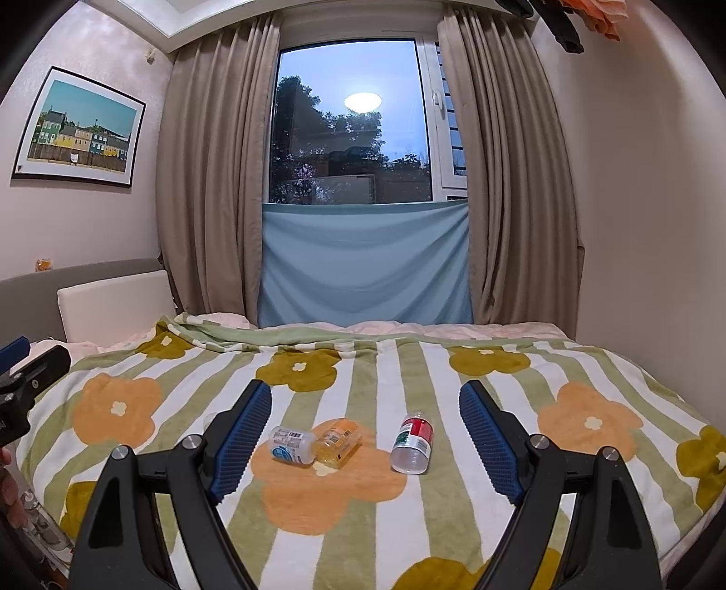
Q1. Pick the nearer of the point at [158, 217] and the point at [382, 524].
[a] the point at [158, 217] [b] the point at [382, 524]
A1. b

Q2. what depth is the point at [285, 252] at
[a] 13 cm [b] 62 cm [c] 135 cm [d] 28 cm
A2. c

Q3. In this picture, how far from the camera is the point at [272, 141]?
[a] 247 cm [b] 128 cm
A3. b

